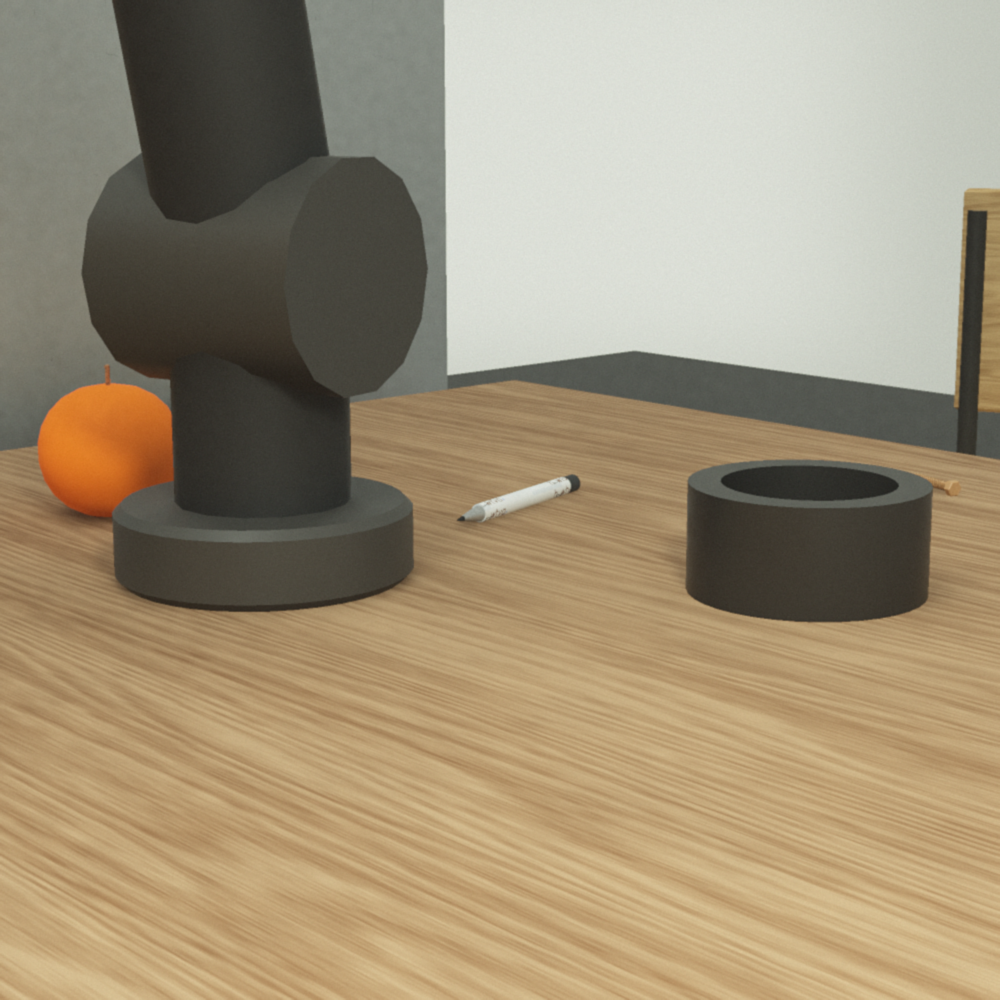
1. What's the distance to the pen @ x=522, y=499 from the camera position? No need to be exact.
102 cm
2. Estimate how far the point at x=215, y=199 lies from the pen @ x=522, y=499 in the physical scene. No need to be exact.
27 cm
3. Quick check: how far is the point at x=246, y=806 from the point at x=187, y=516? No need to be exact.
26 cm
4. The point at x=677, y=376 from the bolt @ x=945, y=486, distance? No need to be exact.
574 cm
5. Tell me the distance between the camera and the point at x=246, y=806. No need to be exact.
61 cm
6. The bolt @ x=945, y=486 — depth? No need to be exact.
106 cm
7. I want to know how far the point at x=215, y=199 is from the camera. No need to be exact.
81 cm
